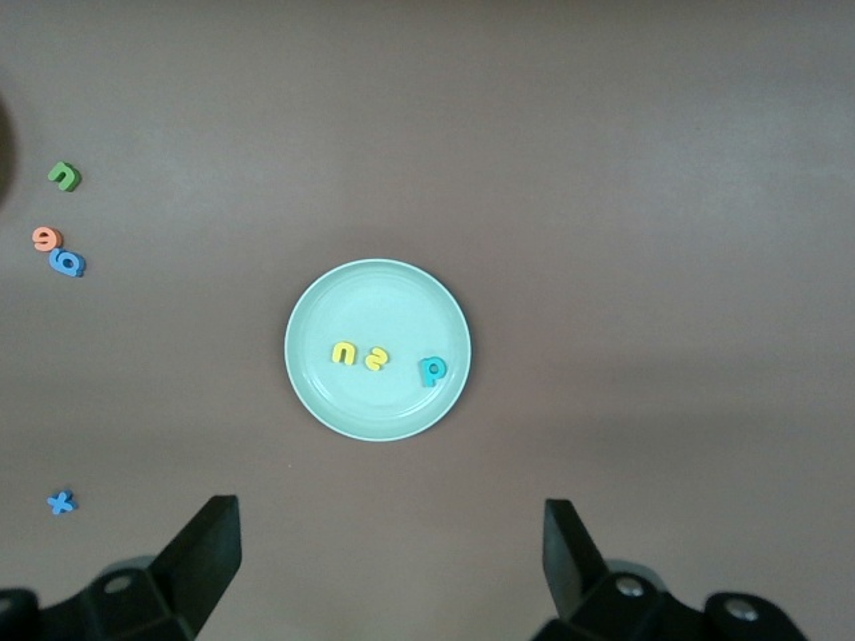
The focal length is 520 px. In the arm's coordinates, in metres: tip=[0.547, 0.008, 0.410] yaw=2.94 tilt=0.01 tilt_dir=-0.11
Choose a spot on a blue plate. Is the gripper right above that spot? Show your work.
Blue plate: at (378, 346)
Going straight down, the gripper lands at: (422, 333)
Error right in the picture ≈ -0.048 m
Error up in the picture ≈ -0.014 m
Picture right, in the arm's axes = (cos(yaw), sin(yaw)) = (cos(2.94), sin(2.94)) = (-0.980, 0.200)
Picture up, in the arm's axes = (-sin(yaw), cos(yaw)) = (-0.200, -0.980)
Move = error right × picture right + error up × picture up = -0.048 × (-0.980, 0.200) + (-0.014) × (-0.200, -0.980) = (0.050, 0.004) m
Goal = tip + move = (0.547, 0.008) + (0.050, 0.004) = (0.597, 0.012) m
Distance to move = √(0.050² + 0.004²) = 0.050 m
Lined up (within 0.02 m)? 0.050 ≥ 0.02, so no
